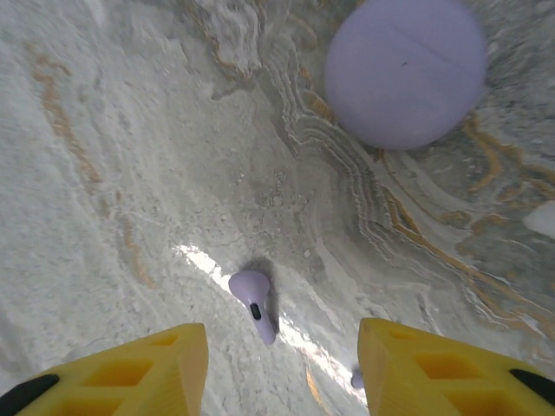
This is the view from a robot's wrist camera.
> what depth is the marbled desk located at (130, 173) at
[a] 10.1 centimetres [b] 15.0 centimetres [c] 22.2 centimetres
b
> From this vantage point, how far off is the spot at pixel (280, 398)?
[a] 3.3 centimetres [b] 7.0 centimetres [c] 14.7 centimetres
c
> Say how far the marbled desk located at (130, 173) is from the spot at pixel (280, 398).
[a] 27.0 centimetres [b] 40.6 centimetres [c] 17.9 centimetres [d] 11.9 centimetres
d
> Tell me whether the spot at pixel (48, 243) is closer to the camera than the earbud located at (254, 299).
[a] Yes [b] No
b
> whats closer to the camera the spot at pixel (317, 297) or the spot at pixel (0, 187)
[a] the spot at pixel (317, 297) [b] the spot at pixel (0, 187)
a
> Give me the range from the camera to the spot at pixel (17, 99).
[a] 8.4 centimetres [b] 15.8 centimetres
b
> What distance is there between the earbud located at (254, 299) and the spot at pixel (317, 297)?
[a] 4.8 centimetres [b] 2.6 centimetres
b
